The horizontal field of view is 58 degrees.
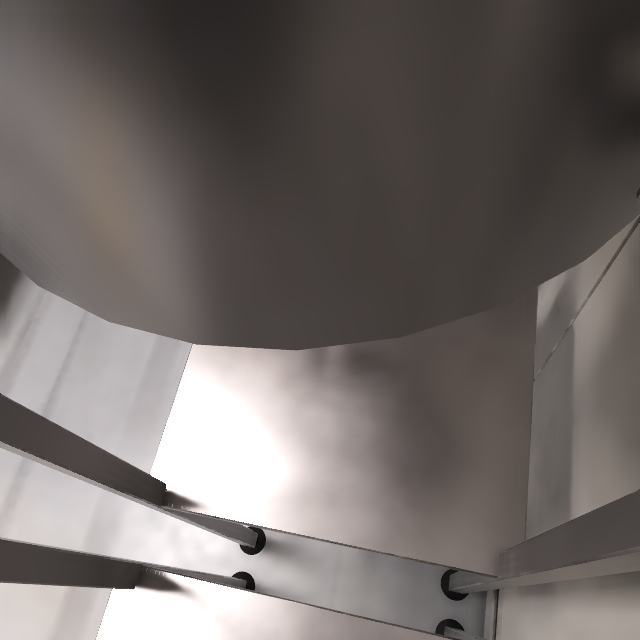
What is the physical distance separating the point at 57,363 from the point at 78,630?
2.451 feet

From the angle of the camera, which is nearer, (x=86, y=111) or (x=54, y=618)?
(x=86, y=111)

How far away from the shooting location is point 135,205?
0.17 m

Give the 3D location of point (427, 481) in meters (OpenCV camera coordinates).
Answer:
(0.151, 0.228, 0.807)

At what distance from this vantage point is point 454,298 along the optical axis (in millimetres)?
236

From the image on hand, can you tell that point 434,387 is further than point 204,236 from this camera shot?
Yes

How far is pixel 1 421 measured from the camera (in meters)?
0.49

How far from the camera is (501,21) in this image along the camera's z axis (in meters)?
0.12

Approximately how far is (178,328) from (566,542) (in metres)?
0.38

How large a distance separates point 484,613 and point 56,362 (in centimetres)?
137.8

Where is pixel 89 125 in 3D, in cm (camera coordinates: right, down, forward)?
(-5.6, -4.8, 14.0)

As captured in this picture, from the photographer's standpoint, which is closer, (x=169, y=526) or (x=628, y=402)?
(x=628, y=402)

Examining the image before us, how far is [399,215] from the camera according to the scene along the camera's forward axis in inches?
6.86

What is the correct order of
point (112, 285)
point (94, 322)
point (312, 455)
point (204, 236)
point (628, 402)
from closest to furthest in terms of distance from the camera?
1. point (204, 236)
2. point (112, 285)
3. point (628, 402)
4. point (312, 455)
5. point (94, 322)

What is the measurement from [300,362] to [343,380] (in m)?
0.07

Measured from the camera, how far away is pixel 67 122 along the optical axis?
140 millimetres

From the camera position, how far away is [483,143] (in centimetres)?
15.5

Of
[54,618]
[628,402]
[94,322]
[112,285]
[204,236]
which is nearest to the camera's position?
[204,236]

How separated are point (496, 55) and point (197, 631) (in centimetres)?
80.6

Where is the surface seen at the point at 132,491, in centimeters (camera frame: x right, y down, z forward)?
(-24.2, 22.1, 73.9)

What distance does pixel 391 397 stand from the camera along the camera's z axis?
86.7cm

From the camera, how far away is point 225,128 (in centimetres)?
13.7

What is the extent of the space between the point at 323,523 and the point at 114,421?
3.409ft
